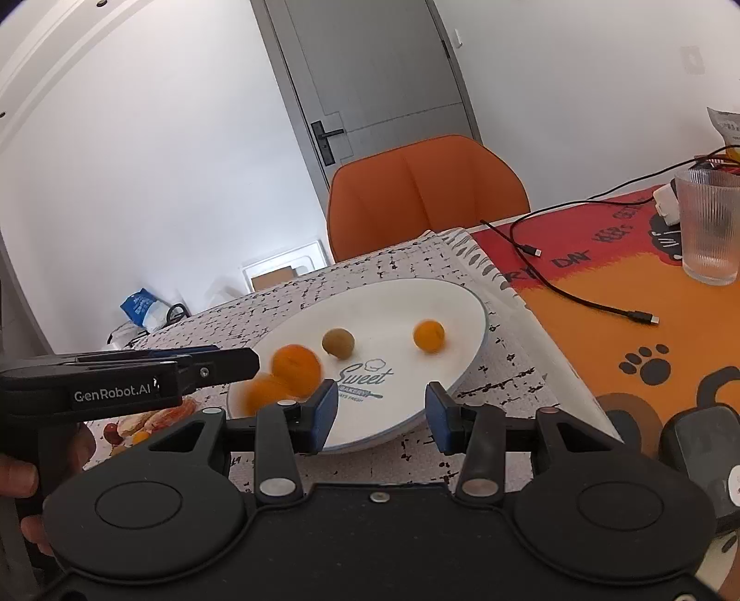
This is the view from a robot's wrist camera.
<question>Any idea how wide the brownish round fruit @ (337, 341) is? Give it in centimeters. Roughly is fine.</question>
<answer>3 cm</answer>
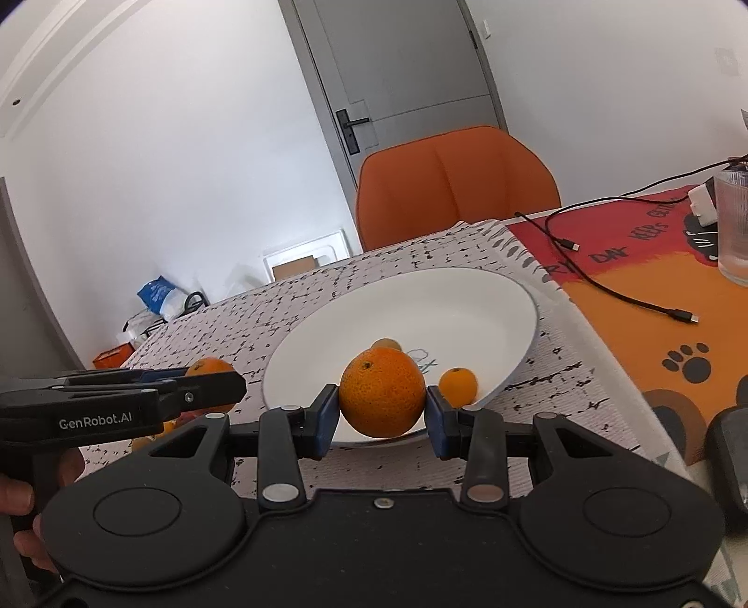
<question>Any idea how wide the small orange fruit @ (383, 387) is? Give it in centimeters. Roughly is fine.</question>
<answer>3 cm</answer>
